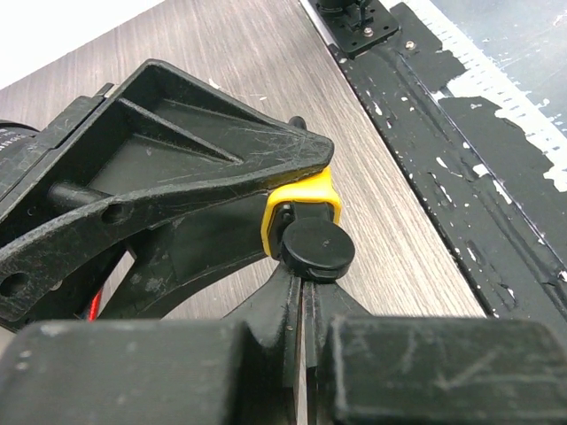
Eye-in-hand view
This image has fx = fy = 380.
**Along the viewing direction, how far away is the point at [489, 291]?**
Depth: 27.3 centimeters.

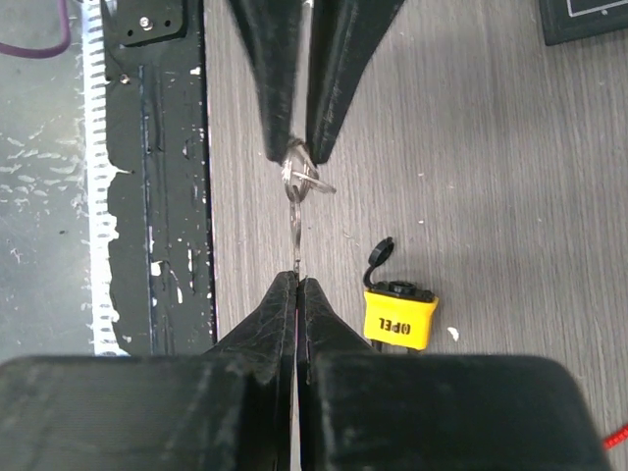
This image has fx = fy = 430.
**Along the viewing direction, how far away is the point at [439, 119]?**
Depth: 31.0 centimeters.

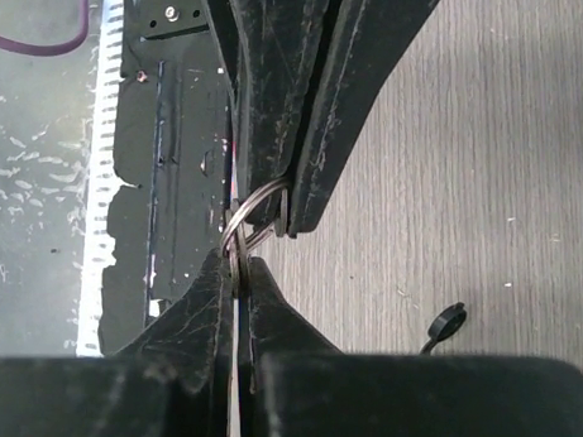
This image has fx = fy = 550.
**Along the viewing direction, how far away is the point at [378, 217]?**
Depth: 33.0 centimeters.

